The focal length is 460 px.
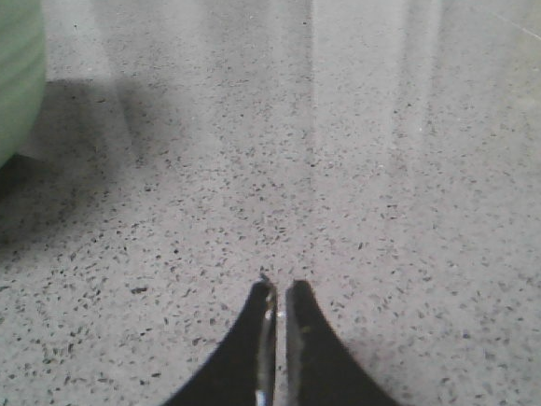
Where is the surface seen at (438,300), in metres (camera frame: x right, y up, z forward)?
(0.060, -0.034, 0.164)

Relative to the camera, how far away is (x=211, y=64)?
0.35 m

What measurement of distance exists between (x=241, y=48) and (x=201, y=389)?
0.35 m

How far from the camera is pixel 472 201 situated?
0.20 metres

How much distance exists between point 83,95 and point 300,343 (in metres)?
0.29

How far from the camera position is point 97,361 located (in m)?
0.15

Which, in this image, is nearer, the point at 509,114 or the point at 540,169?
the point at 540,169

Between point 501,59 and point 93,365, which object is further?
point 501,59

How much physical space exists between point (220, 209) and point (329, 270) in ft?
0.20

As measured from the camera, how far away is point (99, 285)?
18.0 centimetres

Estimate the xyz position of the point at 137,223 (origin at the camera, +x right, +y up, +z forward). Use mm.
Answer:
(-60, -9, 208)

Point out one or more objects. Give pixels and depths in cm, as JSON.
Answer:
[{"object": "green bowl", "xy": [3, 78], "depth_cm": 18.3}]

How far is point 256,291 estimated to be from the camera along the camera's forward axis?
0.11 metres

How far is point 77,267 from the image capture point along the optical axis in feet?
0.62

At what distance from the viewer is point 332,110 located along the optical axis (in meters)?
0.28

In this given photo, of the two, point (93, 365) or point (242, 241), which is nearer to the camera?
point (93, 365)

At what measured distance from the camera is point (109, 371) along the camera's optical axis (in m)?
0.15
